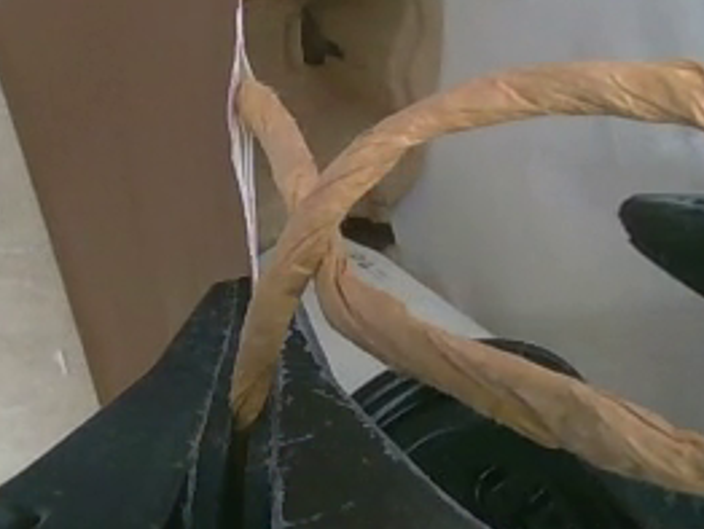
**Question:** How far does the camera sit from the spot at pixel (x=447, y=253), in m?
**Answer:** About 0.324 m.

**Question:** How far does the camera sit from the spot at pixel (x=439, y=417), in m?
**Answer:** About 0.229 m.

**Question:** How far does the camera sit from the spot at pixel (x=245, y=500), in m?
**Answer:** About 0.083 m.

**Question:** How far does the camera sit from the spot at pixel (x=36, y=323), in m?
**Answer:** About 0.376 m.

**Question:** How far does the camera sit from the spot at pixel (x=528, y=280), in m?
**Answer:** About 0.298 m.

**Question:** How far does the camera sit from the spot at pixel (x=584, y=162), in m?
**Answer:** About 0.272 m.

